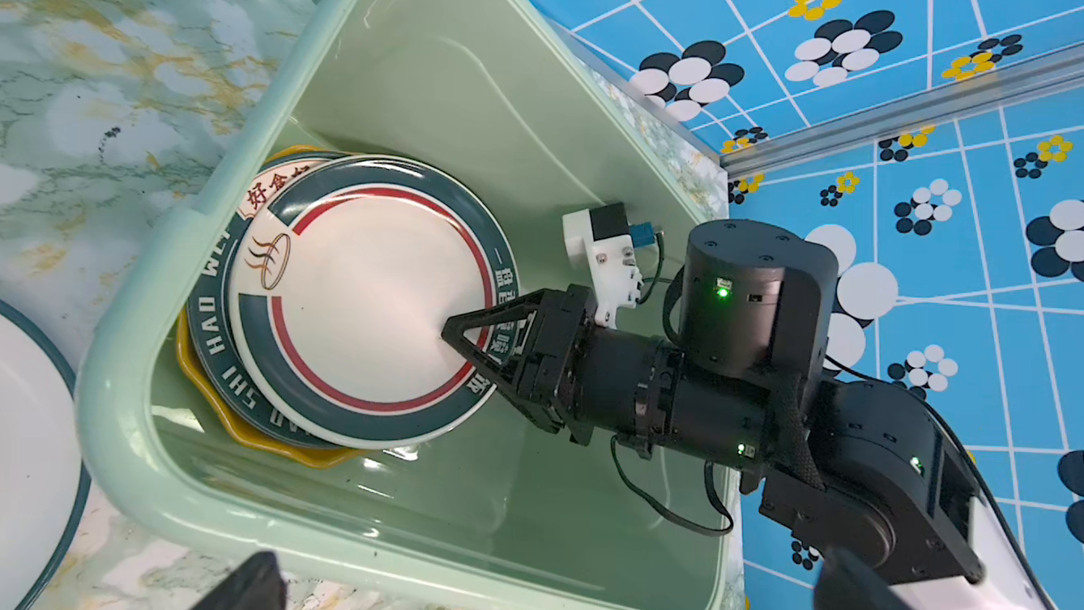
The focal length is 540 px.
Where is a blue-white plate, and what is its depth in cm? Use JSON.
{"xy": [375, 249], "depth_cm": 35.9}
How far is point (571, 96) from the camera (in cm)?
32.1
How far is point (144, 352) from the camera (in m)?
0.148
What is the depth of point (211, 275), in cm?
30.2
